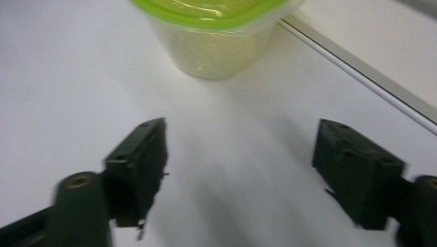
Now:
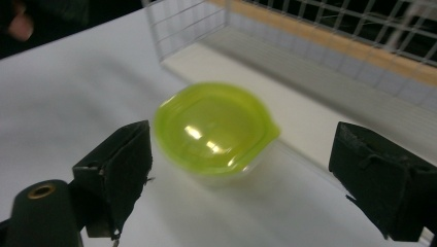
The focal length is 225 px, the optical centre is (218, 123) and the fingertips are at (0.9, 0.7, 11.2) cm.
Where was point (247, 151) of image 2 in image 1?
[247, 9]
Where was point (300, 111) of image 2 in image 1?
out of view
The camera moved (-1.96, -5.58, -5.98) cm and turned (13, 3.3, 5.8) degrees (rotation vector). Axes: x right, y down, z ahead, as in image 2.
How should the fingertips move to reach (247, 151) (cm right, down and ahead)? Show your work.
Same point in image 1: (247, 9)
Lens distortion: small
Without the rotation = (247, 9) rotated by (-13, -3.3, -5.8) degrees = (224, 66)
Shift in y = 66 - 151 = -85 px
Pixels from centre = 66 - 123 = -57 px
Depth = (focal length * move down - pixels from centre * move ahead) / shift = (225 * (-5.58) - (-57) * (-5.98)) / (-85) = (-1255.5 - 340.86) / (-85) = -1596.36 / (-85) = 18.8 cm
Right of the camera = (x - centre x) * depth / focal length = (247 - 218) * 18.8 / 225 = 2.4 cm
Down from the camera = (y - centre y) * depth / focal length = (151 - 123) * 18.8 / 225 = 2.3 cm
From the fingertips = (right, down, depth) - fingertips = (2.4, 2.3, 18.8) - (0.9, 0.7, 11.2) = (1.5, 1.6, 7.6) cm
Between the fingers? no
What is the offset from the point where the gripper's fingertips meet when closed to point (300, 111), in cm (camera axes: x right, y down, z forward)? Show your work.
Same point in image 1: out of view, so can't triangulate
Depth ~ 27.2 cm
Right of the camera = (x - centre x) * depth / focal length = (300 - 218) * 27.2 / 225 = 9.9 cm
Down from the camera = (y - centre y) * depth / focal length = (111 - 123) * 27.2 / 225 = -1.5 cm
From the fingertips = (right, down, depth) - fingertips = (9.9, -1.5, 27.2) - (0.9, 0.7, 11.2) = (9.0, -2.2, 16.0) cm
Between the fingers? no
